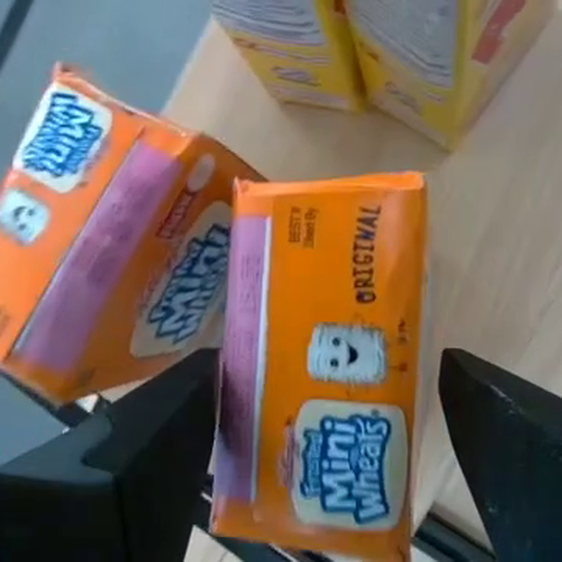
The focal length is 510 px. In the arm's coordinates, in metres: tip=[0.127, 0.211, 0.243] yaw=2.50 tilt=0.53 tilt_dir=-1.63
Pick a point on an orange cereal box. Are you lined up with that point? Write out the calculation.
Orange cereal box: at (327, 267)
Where the gripper would land: (337, 373)
Offset right in the picture ≈ 0.002 m
Offset up in the picture ≈ 0.020 m
Picture right, in the arm's axes = (cos(yaw), sin(yaw)) = (cos(2.50), sin(2.50)) = (-0.801, 0.598)
Picture up, in the arm's axes = (-sin(yaw), cos(yaw)) = (-0.598, -0.801)
Move = offset right × picture right + offset up × picture up = 0.002 × (-0.801, 0.598) + 0.020 × (-0.598, -0.801) = (-0.014, -0.015) m
Target = tip + move = (0.127, 0.211) + (-0.014, -0.015) = (0.113, 0.196) m
Length of the move = √((-0.014)² + (-0.015)²) = 0.021 m
Lined up (within 0.02 m)? 0.021 ≥ 0.02, so no
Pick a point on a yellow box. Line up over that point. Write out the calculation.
Yellow box: at (289, 33)
Where the gripper would land: (337, 373)
Offset right in the picture ≈ -0.022 m
Offset up in the picture ≈ 0.101 m
Picture right, in the arm's axes = (cos(yaw), sin(yaw)) = (cos(2.50), sin(2.50)) = (-0.801, 0.598)
Picture up, in the arm's axes = (-sin(yaw), cos(yaw)) = (-0.598, -0.801)
Move = offset right × picture right + offset up × picture up = -0.022 × (-0.801, 0.598) + 0.101 × (-0.598, -0.801) = (-0.043, -0.094) m
Target = tip + move = (0.127, 0.211) + (-0.043, -0.094) = (0.084, 0.117) m
Length of the move = √((-0.043)² + (-0.094)²) = 0.103 m
Lined up to begin with (within 0.02 m)? 0.103 ≥ 0.02, so no
